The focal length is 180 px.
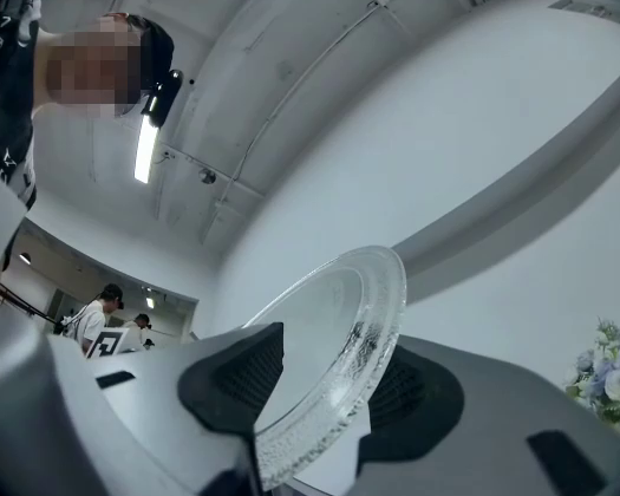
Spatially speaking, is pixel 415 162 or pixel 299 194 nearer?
pixel 415 162

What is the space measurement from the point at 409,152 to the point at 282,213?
3.426 feet

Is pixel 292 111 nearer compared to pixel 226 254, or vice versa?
pixel 292 111

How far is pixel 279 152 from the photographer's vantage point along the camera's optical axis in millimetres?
1784

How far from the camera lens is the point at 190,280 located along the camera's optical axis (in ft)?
8.449

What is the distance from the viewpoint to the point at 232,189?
209.9 cm

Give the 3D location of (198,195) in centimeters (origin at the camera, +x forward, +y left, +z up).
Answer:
(227.1, 159.3, 74.1)

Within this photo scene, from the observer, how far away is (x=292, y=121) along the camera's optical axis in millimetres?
1522

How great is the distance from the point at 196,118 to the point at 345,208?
6.448ft

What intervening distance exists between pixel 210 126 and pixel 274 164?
33.74 inches

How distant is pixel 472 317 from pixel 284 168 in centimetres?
205.8

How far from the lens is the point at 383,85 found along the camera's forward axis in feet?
3.232

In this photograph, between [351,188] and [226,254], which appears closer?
[351,188]

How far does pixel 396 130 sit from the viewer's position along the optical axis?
2.370 ft

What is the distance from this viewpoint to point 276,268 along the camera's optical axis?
115.4 centimetres

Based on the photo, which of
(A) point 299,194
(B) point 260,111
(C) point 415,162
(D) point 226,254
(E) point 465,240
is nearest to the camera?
(E) point 465,240

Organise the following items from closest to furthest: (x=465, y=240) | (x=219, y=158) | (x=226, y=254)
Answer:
1. (x=465, y=240)
2. (x=219, y=158)
3. (x=226, y=254)

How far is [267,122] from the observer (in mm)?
1404

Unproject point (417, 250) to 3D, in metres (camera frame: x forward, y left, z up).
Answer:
(0.581, -0.388, -0.012)

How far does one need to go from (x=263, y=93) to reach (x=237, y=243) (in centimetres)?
182.9

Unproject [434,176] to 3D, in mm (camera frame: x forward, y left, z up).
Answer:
(497, -417, 241)

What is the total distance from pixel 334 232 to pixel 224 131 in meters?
1.842

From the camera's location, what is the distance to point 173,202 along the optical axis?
2.312 metres
